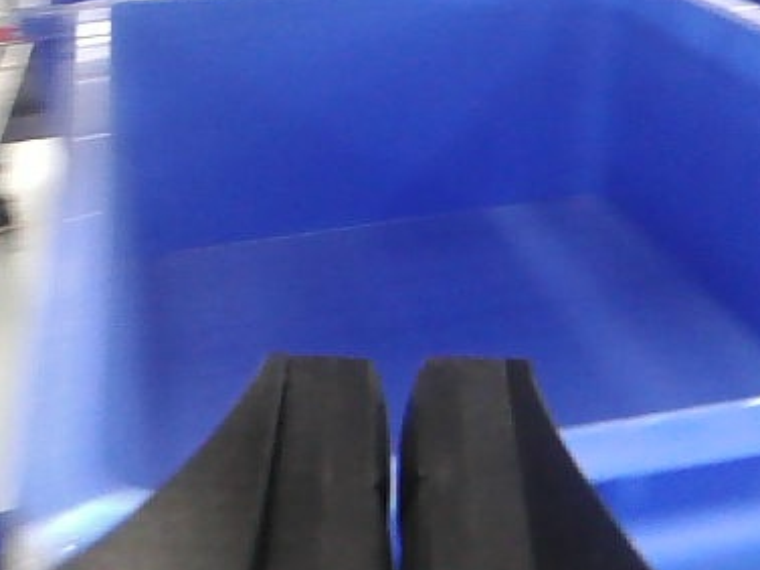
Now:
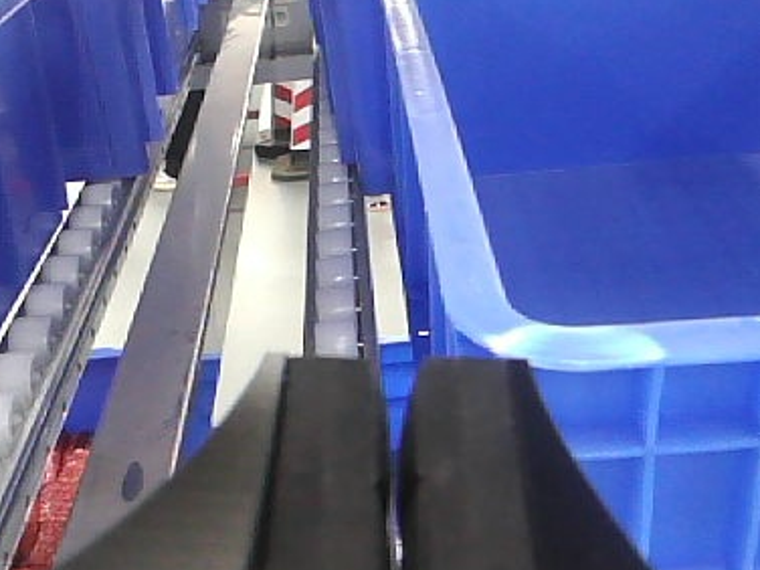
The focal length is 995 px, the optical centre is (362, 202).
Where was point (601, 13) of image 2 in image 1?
[331, 73]
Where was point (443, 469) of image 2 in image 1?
on the gripper
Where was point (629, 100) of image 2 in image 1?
[369, 160]
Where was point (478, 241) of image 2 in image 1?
[61, 389]
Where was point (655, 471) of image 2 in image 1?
out of view
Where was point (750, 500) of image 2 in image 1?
out of view
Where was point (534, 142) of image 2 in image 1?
[275, 207]
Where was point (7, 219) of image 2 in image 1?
out of view
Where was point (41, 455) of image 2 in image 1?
out of view
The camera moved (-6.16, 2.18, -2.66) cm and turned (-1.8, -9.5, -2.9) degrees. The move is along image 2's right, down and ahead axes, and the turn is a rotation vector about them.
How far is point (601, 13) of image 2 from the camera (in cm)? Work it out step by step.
Match in image 1: (331, 73)
Lens distortion: small
Without the rotation = (331, 73) rotated by (1.8, 9.5, 2.9) degrees = (504, 42)
Disparity in x = 504 - 601 = -97 px
Pixels from centre = 504 - 362 = 142 px
Depth = (focal length * move right - pixels from centre * move ahead) / disparity = (995 * (-6.16) - 142 * (-2.66)) / (-97) = (-6129.2 - (-377.72)) / (-97) = -5751.48 / (-97) = 59.3 cm
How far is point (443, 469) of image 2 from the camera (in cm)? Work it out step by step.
Match in image 1: it moves with the camera, so can't triangulate
Estimated depth ~ 9.4 cm
